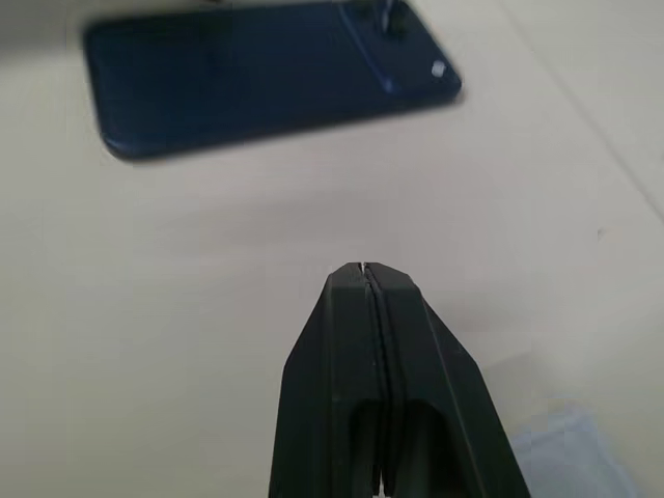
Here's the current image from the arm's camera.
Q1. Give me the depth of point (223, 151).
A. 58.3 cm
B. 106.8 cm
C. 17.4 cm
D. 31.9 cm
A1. C

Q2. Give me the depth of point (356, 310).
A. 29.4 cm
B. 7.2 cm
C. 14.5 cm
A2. B

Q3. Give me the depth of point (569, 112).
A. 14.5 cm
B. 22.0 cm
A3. B

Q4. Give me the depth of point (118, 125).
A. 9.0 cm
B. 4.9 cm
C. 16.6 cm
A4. C

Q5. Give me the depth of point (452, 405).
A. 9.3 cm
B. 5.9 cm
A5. B

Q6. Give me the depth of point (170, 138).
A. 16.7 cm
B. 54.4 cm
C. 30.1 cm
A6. A

